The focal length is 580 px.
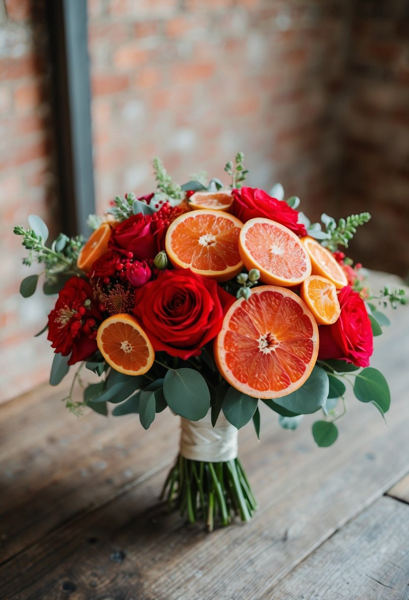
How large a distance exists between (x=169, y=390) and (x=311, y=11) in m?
2.02

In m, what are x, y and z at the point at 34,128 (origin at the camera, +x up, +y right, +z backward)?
(0.48, -0.48, -1.62)

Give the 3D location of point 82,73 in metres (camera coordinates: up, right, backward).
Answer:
(0.62, -0.34, -1.58)

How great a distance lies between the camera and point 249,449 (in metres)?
1.02

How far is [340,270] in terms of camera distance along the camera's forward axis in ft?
2.54

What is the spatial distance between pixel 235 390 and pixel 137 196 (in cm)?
141

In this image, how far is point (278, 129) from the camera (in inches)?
91.5

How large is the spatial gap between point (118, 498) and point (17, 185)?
1037 millimetres

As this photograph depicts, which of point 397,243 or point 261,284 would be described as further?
point 397,243

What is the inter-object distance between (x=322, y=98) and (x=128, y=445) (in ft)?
6.34

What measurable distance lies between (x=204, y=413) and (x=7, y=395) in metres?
1.37

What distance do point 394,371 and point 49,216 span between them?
111cm

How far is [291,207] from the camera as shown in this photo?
0.78m

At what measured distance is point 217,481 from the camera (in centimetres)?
85

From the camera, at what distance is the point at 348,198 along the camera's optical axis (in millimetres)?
2699

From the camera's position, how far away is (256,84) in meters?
2.15

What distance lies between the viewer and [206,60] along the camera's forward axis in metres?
1.95

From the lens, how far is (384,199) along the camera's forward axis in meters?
2.55

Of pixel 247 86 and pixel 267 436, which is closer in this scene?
pixel 267 436

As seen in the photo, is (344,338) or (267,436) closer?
(344,338)

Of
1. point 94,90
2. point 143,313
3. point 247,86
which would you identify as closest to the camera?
point 143,313

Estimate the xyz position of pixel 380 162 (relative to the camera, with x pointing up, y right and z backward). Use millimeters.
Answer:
(599, 765, -2520)

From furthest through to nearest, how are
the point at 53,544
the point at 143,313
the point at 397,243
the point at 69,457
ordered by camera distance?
1. the point at 397,243
2. the point at 69,457
3. the point at 53,544
4. the point at 143,313
